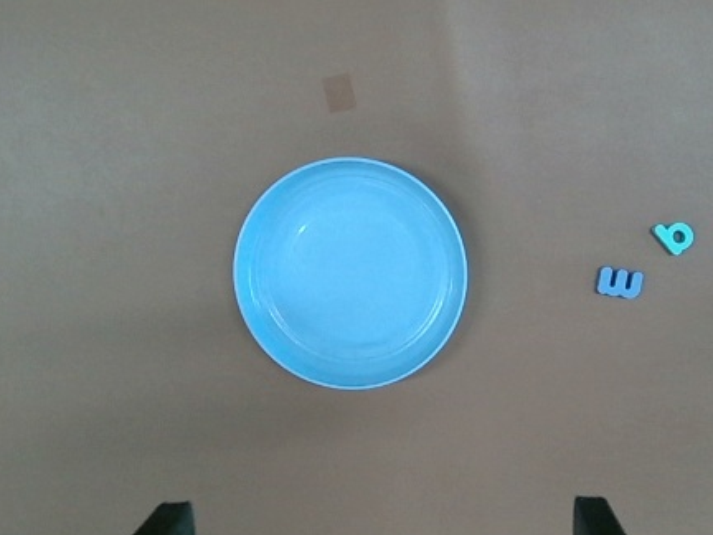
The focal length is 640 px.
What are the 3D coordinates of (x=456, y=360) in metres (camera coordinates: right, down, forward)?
(0.090, 0.083, 0.565)

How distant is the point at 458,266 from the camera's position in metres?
0.538

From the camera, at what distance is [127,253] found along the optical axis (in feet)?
1.946

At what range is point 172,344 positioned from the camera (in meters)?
0.599

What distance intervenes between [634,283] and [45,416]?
550mm

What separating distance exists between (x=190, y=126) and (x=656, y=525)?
0.552 meters

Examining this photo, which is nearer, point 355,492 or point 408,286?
point 408,286

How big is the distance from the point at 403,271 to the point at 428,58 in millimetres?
182

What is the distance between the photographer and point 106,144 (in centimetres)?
58.3

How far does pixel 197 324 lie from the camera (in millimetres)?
593

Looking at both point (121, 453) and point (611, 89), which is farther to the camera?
point (121, 453)

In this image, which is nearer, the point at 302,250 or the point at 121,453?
the point at 302,250

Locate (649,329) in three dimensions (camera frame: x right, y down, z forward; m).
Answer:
(0.258, 0.055, 0.538)

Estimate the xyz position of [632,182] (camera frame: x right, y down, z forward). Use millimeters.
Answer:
(236, -73, 524)

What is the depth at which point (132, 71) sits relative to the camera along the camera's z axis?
0.571m

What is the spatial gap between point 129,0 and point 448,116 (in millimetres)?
287

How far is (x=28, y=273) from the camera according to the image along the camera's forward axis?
1.995 ft

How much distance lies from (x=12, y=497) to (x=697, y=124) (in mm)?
711

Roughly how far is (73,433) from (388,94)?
425mm

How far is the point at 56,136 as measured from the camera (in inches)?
23.14

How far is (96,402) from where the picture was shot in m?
0.616
